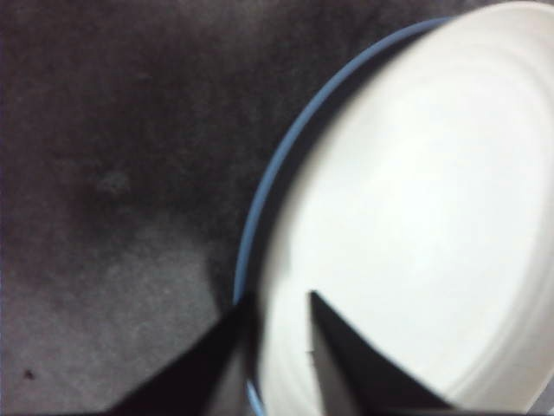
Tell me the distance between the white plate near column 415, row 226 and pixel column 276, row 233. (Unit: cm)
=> about 6.4 cm
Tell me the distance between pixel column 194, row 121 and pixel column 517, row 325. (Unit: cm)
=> about 20.0 cm
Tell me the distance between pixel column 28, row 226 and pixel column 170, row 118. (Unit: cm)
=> about 5.6 cm
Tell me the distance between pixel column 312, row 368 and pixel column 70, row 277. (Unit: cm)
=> about 9.5 cm
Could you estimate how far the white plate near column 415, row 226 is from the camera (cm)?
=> about 16.3 cm
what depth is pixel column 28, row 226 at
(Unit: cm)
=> about 12.2 cm
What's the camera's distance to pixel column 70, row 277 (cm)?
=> about 13.1 cm
